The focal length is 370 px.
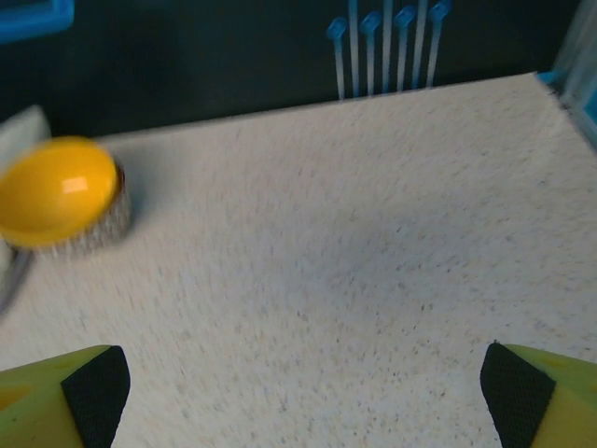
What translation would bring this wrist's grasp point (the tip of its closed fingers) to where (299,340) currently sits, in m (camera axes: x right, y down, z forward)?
(-0.001, 0.055, 0.197)

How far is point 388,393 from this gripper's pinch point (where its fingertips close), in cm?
19.4

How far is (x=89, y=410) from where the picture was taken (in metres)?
0.078

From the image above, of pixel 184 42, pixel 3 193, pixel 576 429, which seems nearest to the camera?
pixel 576 429

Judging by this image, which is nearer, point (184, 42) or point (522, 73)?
point (184, 42)

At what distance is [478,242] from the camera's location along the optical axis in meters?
0.315

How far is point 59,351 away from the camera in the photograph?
316 millimetres

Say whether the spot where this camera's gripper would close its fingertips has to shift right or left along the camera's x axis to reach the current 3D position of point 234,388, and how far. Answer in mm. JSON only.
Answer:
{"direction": "left", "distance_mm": 51}

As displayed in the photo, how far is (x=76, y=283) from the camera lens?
0.357 m

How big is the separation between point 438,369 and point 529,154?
241 millimetres

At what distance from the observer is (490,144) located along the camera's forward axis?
379mm

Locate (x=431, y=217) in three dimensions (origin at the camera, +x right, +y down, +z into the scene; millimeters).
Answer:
(122, -9, 338)

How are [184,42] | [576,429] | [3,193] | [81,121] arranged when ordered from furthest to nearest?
[81,121] > [184,42] > [3,193] > [576,429]

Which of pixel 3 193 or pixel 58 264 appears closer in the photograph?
pixel 3 193

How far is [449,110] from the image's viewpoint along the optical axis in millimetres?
419

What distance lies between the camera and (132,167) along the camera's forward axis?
1.465ft

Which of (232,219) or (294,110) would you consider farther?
(294,110)

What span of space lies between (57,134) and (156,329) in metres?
0.339

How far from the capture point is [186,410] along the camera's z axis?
0.272 m

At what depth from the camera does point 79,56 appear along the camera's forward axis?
0.406m

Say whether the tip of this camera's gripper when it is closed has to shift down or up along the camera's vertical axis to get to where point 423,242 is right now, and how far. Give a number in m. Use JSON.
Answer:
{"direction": "up", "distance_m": 0.022}

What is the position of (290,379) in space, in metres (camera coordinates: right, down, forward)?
(-0.007, 0.114, 0.273)

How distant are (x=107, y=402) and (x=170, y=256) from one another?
0.937 feet

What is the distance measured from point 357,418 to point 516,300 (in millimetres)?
152

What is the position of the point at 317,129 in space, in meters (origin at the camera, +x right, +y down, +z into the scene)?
(0.021, -0.117, 0.435)

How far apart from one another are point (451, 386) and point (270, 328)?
14.2 cm

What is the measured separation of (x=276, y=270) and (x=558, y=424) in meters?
0.272
